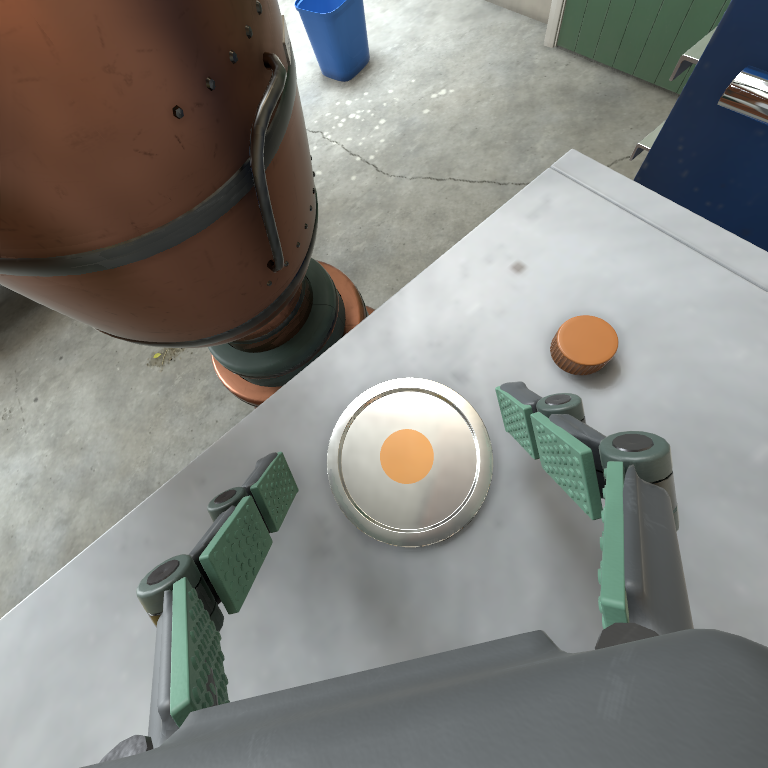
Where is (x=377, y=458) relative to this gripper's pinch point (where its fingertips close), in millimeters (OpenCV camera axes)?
(-8, 13, 42)

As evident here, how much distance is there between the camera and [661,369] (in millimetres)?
197

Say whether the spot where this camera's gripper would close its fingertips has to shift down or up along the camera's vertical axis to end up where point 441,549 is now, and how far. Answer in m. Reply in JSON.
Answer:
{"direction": "down", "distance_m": 0.058}

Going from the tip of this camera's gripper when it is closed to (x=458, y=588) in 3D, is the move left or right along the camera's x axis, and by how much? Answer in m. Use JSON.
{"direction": "right", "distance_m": 0.034}

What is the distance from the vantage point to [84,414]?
1404 millimetres

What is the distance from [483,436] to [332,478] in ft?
0.305

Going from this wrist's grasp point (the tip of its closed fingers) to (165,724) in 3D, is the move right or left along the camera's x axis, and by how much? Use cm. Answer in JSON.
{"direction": "left", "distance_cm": 4.5}

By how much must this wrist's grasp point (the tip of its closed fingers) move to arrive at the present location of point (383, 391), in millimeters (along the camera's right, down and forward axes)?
(-5, -27, 54)

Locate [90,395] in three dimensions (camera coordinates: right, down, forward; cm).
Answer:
(-121.5, 4.8, 143.1)

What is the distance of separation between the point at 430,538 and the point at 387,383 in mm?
94

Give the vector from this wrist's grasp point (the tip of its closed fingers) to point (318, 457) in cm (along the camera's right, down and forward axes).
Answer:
(-4.6, 1.5, 5.1)

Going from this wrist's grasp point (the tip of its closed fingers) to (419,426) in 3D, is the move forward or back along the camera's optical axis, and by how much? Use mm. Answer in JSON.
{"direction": "forward", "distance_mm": 43}

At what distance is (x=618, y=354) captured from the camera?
20.4 centimetres

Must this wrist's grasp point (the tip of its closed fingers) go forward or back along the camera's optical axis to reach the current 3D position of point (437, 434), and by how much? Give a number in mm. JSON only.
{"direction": "forward", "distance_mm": 40}

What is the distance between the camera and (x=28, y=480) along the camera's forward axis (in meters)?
1.349

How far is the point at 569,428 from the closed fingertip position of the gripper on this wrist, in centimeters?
8.0

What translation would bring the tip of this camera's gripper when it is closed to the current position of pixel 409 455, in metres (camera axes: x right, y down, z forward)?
(0.011, 0.011, 0.038)

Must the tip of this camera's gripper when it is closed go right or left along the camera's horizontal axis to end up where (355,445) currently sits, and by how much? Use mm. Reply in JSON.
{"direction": "left", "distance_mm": 22}

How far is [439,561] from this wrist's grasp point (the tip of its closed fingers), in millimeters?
71

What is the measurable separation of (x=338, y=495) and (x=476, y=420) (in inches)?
3.65
